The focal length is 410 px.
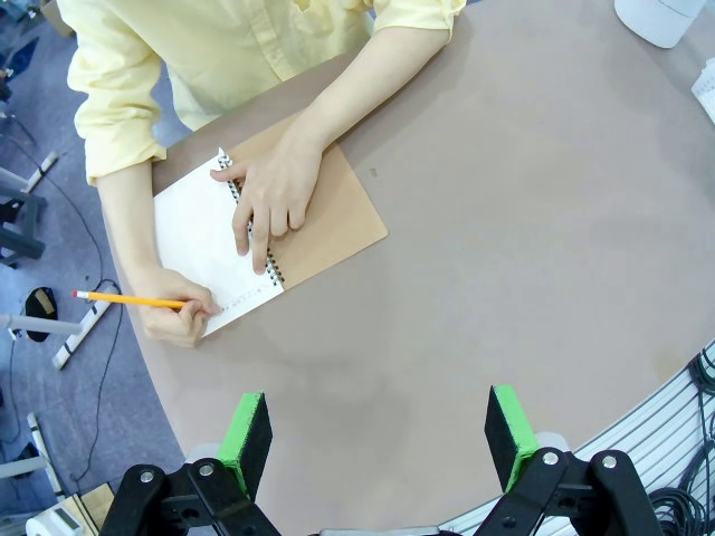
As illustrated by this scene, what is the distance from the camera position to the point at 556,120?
45.8 cm

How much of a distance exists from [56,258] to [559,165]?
2.034 m

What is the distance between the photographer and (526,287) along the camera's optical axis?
432 millimetres

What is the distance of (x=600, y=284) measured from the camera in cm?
42.0

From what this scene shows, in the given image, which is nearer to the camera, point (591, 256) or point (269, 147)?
point (591, 256)

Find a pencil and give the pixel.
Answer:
(129, 299)

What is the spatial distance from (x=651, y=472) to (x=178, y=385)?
2.456ft

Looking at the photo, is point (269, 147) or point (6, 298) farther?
point (6, 298)

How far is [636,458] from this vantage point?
49.5 centimetres

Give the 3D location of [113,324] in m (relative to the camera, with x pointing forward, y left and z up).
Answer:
(1.504, 1.032, -0.222)

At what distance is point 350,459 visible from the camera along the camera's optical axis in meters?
0.428

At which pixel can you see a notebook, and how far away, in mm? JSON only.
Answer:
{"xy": [330, 218], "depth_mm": 475}

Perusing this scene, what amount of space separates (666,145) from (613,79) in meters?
0.122

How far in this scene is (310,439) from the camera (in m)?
0.438

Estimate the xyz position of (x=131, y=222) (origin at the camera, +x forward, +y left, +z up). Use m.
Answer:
(0.463, 0.288, 0.064)

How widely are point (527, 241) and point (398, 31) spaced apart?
300 mm

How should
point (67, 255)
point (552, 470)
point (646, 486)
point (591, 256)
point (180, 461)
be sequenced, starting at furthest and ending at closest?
point (67, 255), point (180, 461), point (646, 486), point (591, 256), point (552, 470)

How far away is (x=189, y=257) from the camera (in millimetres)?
491

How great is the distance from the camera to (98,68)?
39.5 centimetres
